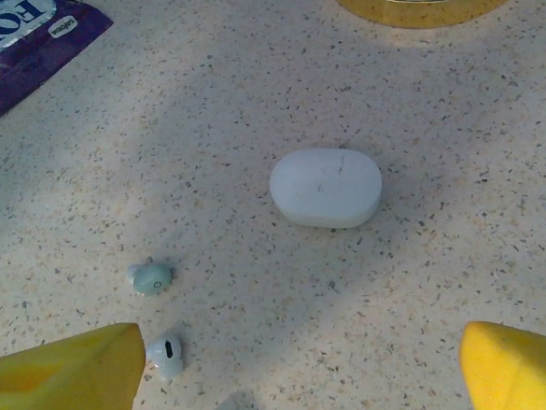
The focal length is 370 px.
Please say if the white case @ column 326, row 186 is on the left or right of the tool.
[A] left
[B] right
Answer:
[B] right
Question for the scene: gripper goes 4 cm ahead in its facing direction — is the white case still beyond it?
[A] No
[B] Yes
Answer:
[B] Yes
